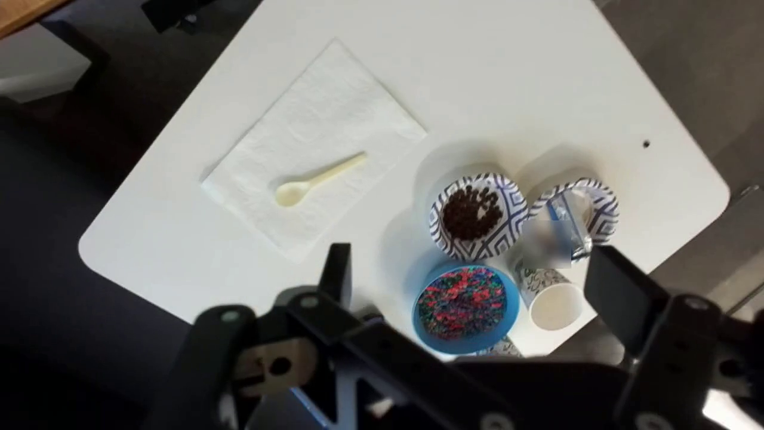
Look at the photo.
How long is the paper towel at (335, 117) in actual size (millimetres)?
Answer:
281 millimetres
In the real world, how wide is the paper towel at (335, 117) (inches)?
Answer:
7.0 inches
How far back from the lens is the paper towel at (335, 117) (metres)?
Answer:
0.601 metres
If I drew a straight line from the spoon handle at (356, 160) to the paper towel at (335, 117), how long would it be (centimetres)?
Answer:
6.8 centimetres
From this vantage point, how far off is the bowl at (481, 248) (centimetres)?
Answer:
68.0 centimetres
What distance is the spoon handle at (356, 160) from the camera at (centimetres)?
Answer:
63.0 centimetres
